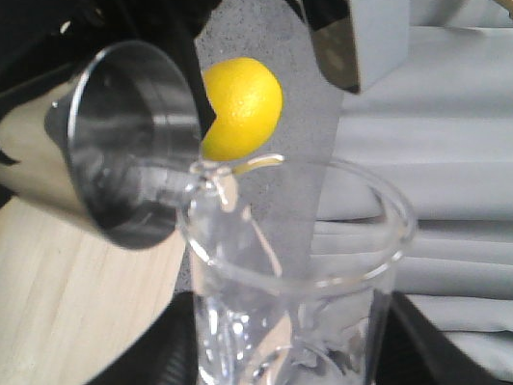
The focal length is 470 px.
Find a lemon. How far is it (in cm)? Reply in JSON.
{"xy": [244, 91], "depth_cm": 32.0}
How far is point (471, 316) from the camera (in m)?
0.56
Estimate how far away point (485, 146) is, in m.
0.71
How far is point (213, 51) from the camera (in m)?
0.41
